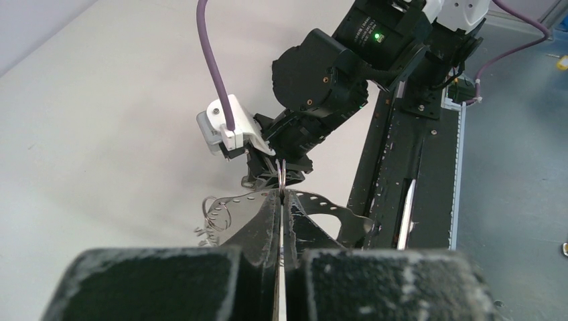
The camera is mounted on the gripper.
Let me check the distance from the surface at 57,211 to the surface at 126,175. It's about 10.7 cm.
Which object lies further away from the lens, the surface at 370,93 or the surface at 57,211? My answer is the surface at 370,93.
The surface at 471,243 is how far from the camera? 41.4 cm.
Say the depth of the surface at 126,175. 45.8 cm from the camera.
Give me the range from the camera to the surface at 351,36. Looks like 27.8 cm.
